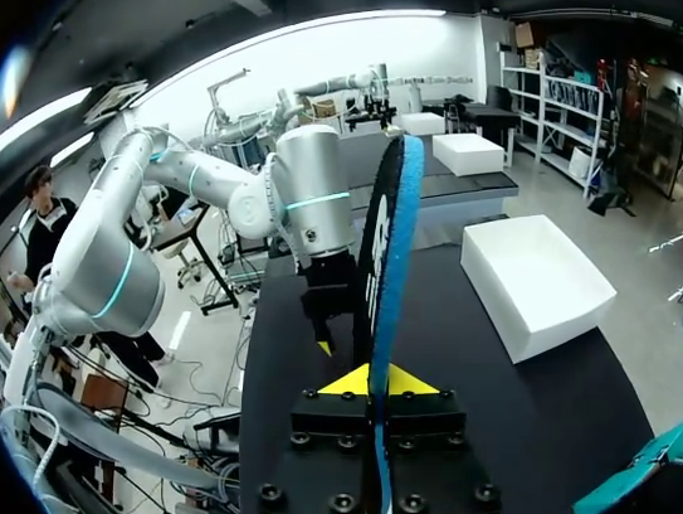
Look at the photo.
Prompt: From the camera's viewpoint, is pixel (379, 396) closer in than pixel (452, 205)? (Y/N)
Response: Y

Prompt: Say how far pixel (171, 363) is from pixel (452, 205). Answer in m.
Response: 2.262 metres

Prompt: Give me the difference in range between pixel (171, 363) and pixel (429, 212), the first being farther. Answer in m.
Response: 0.490 metres

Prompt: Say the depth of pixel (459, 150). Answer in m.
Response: 1.209 metres

